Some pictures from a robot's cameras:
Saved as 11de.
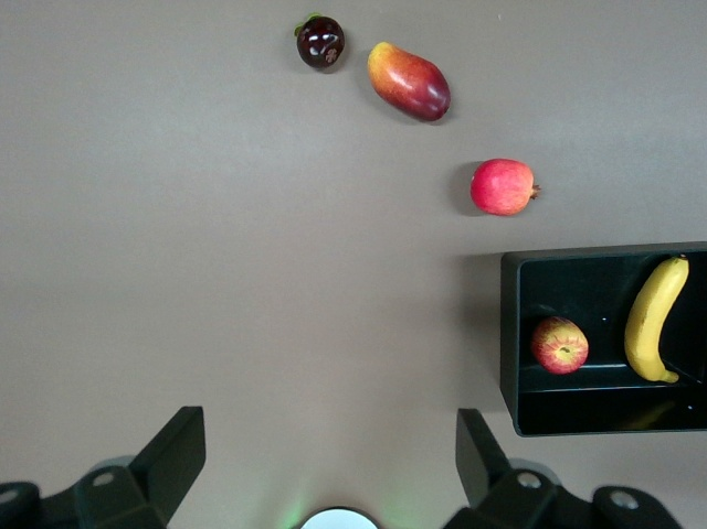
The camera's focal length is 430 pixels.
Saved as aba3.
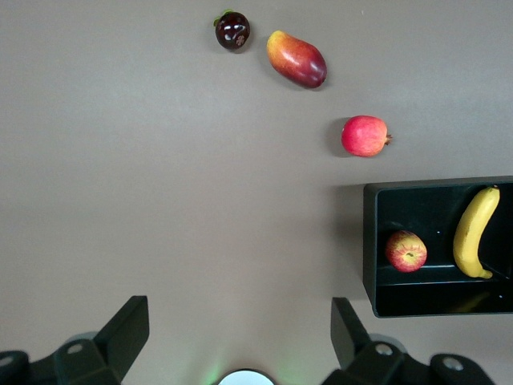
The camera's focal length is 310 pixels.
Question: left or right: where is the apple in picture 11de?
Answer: right

